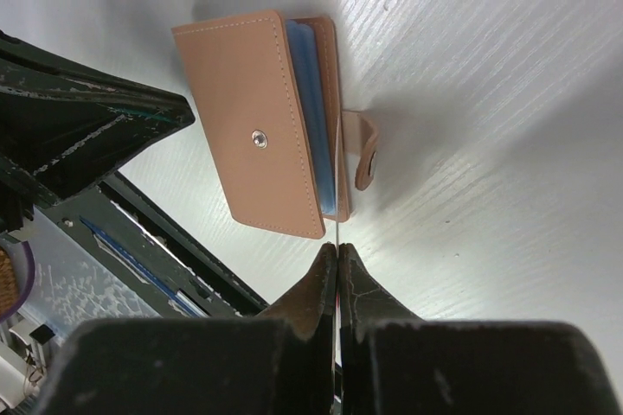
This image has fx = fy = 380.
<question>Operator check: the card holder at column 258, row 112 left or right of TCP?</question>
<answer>Easy: left.</answer>
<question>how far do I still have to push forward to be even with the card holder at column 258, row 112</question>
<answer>5.5 centimetres or so.</answer>
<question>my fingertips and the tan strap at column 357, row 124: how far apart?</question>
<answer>Around 6.2 centimetres to the tan strap at column 357, row 124.</answer>
